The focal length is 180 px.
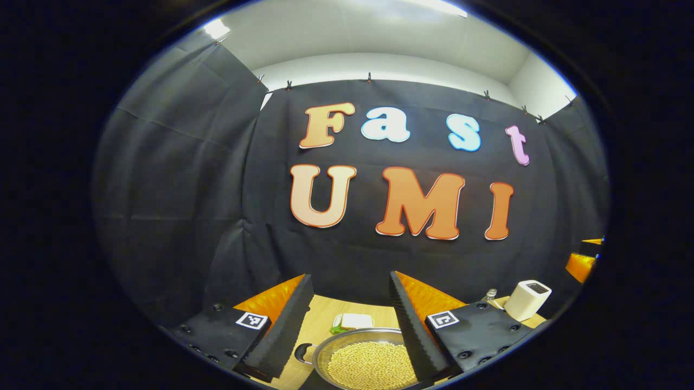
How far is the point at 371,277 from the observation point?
0.660 meters

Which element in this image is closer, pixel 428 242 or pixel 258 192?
pixel 428 242

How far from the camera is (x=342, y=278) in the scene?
0.688 m

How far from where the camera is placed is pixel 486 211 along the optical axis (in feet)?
1.782

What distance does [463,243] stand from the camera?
0.563 meters

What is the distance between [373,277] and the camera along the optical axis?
65.8cm

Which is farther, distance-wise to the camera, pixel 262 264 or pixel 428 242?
pixel 262 264

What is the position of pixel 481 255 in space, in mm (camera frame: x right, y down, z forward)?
(583, 292, 529)

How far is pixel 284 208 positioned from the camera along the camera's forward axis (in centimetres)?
78.9

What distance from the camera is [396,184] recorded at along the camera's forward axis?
63.5 centimetres

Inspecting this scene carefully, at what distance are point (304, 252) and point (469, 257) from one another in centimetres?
74.3

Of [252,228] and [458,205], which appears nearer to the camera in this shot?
[458,205]

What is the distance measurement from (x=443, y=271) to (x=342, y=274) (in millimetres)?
440

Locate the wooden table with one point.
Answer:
(319, 325)

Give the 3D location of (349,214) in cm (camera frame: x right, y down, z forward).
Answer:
(1.1, 8.3, 68.8)

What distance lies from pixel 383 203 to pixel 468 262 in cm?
48.9

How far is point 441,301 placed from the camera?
76 mm

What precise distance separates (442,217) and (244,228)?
0.991 m
